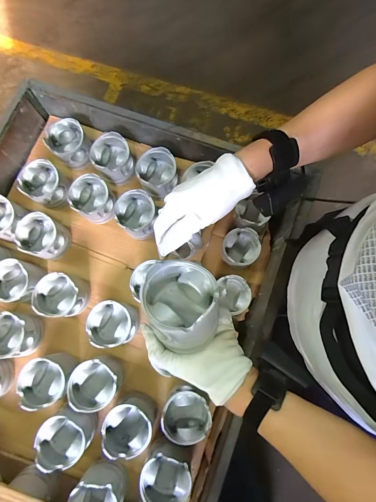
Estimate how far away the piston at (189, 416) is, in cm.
56.0
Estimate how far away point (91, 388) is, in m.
0.537
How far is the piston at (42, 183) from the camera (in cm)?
67.3
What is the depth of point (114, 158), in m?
0.639
